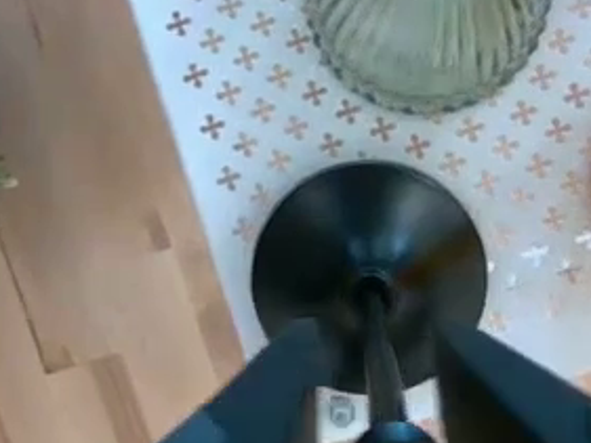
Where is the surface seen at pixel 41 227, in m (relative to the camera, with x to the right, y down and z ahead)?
(-0.131, 0.003, 0.361)

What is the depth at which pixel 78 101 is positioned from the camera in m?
0.354

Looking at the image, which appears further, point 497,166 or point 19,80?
point 19,80

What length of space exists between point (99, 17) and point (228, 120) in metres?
0.178

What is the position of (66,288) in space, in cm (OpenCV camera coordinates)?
(-11.9, 3.5, 36.1)

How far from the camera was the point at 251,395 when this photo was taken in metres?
0.076

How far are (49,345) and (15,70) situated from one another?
143 millimetres

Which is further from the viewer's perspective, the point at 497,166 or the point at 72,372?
the point at 72,372

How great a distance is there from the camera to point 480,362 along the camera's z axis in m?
0.086

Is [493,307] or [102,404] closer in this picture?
[493,307]

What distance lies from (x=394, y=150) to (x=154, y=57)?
0.252ft

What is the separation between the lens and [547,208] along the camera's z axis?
19.7cm

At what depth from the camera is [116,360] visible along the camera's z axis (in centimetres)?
36.1

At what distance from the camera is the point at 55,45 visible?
353mm

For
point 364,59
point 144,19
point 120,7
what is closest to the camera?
point 364,59

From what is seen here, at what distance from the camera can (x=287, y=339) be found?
0.096m

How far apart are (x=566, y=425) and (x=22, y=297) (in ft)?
1.124

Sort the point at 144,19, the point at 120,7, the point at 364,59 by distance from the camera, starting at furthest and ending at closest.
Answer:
1. the point at 120,7
2. the point at 144,19
3. the point at 364,59

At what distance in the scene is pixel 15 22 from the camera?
355mm

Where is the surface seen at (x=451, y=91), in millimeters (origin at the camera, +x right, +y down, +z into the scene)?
(43, -36, 189)

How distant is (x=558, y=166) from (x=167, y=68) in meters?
0.119

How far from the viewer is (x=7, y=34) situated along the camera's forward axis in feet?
1.167

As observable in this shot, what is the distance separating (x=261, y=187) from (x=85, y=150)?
17.9cm
